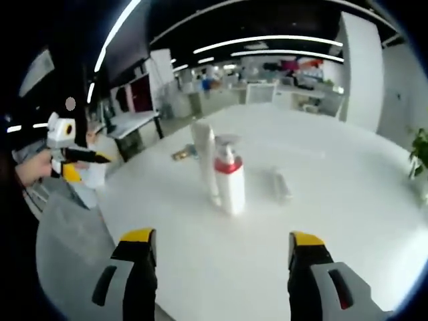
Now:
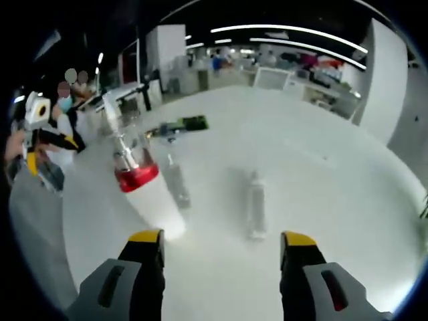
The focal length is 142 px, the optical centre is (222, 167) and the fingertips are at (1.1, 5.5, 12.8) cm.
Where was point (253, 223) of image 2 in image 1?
[282, 194]
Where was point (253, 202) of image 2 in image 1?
[278, 183]
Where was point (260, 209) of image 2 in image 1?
[284, 185]
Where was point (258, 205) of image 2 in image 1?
[282, 183]
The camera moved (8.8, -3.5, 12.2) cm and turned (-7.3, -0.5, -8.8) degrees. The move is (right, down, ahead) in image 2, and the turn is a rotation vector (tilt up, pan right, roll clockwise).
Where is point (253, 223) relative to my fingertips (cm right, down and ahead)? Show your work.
Match in image 1: (282, 194)
Lens distortion: small
With the camera's turn undone = (282, 194) rotated by (7.3, 0.5, 8.8) degrees = (279, 184)
Parallax in y = 184 - 223 = -39 px
Pixels from centre = 184 - 167 = 17 px
Depth = (focal length * move down - pixels from centre * move ahead) / parallax = (142 * (-3.5) - 17 * 12.2) / (-39) = (-497 - 207.4) / (-39) = -704.4 / (-39) = 18.1 cm
Right of the camera ~ 4.2 cm
Down from the camera ~ 7.7 cm
Offset = (right, down, depth) - fingertips = (4.2, 7.7, 18.1) - (1.1, 5.5, 12.8) = (3.1, 2.2, 5.3) cm
Would the fingertips close on that exact spot? no
